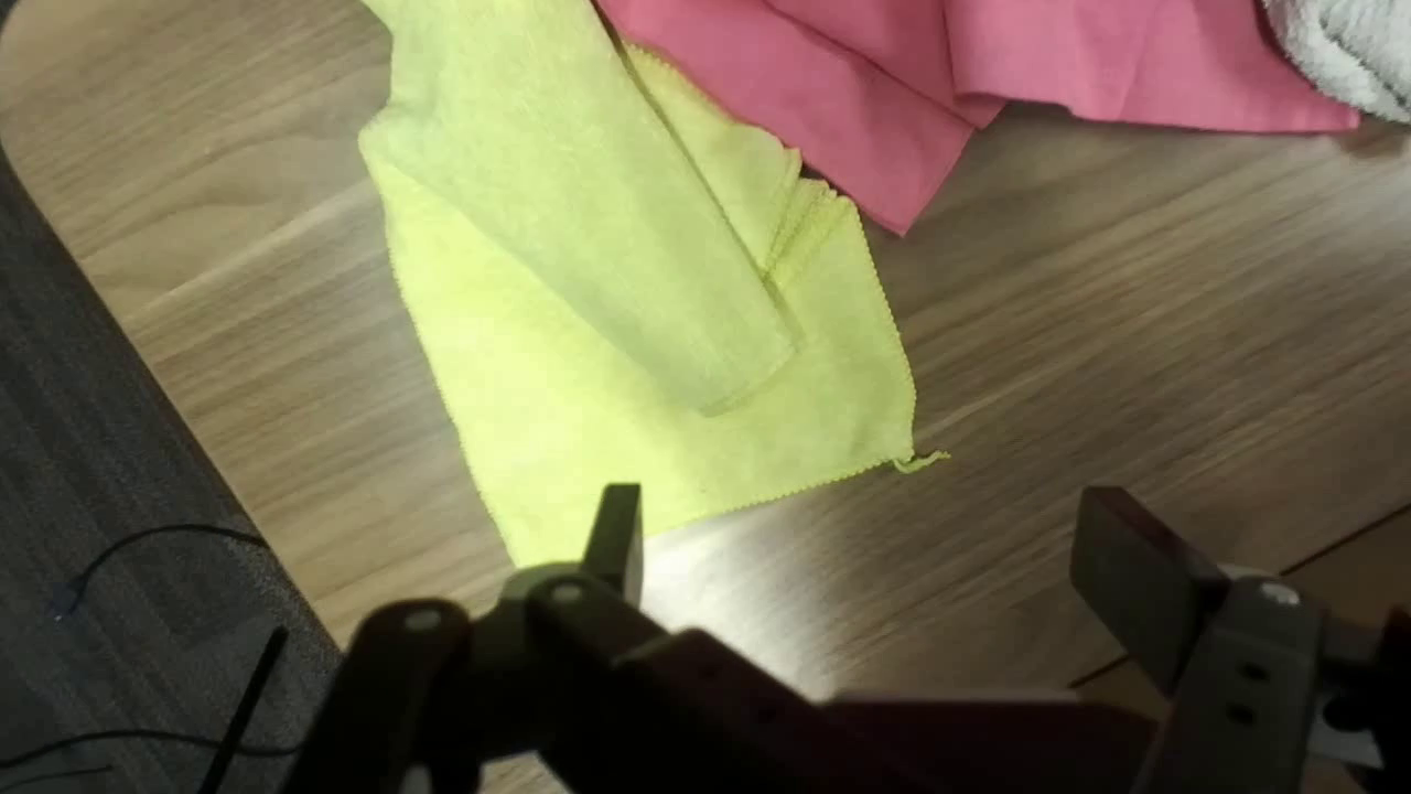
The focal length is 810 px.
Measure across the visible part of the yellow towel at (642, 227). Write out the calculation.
Actual size ≈ 14.5 cm
Endpoints: (403, 298), (810, 179)
Size in the image = √((810 - 403)² + (298 - 179)²) = 424 px
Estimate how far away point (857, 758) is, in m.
0.075
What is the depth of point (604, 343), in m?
0.284
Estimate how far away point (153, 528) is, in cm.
103.9
